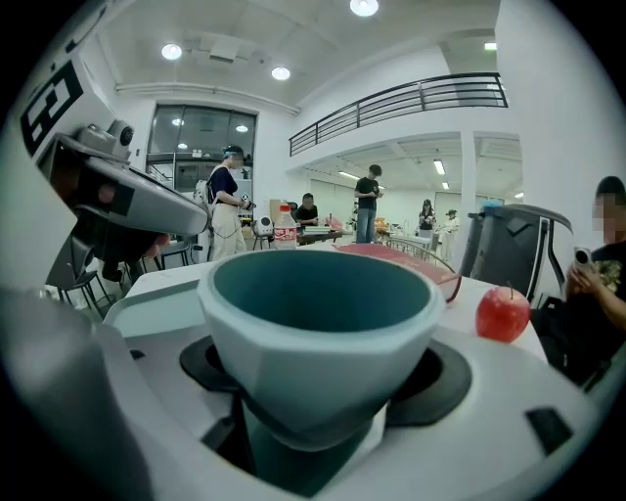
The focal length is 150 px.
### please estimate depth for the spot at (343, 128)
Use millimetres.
roughly 3168 millimetres

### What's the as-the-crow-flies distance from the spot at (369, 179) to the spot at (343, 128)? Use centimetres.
roughly 189.5 centimetres

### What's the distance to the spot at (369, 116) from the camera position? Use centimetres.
roughly 256.4 centimetres

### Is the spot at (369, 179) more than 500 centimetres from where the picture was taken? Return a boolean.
false

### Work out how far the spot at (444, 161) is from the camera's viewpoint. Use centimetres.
roughly 268.1 centimetres

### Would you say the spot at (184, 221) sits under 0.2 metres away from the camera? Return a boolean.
true

